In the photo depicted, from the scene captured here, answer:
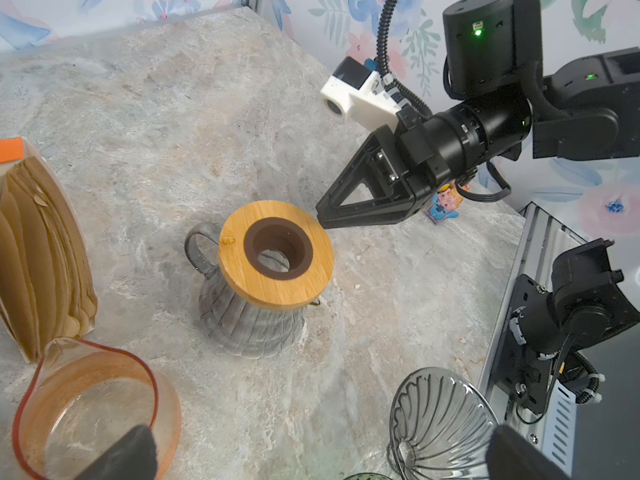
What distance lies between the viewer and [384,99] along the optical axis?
301 mm

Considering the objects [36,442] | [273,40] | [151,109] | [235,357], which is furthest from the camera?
[273,40]

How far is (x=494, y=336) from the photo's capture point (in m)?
0.465

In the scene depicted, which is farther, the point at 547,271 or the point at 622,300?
the point at 547,271

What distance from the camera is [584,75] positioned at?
275 mm

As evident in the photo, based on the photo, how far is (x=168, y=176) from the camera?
440 mm

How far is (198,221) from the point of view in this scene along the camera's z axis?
0.418m

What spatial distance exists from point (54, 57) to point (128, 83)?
0.097 m

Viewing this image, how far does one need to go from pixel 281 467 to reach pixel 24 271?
25.2cm

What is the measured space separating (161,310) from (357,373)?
0.698 ft

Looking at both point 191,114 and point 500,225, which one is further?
point 500,225

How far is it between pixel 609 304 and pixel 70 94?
2.269 feet

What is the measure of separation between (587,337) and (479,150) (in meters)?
0.258

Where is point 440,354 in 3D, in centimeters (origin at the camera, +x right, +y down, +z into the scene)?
(14.9, 13.3, 42.3)

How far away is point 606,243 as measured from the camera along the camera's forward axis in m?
0.385

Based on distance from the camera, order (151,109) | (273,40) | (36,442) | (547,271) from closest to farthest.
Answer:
(36,442), (151,109), (547,271), (273,40)

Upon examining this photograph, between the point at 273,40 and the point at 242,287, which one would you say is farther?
the point at 273,40

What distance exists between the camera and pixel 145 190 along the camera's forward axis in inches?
16.47

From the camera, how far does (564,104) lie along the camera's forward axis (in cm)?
26.9

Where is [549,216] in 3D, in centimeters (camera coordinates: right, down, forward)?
(45.6, -4.2, 67.8)

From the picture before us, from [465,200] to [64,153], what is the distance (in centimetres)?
59.9

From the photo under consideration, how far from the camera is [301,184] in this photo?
50.9 cm

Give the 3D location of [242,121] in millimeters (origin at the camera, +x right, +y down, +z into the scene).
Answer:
(-121, -172, 543)
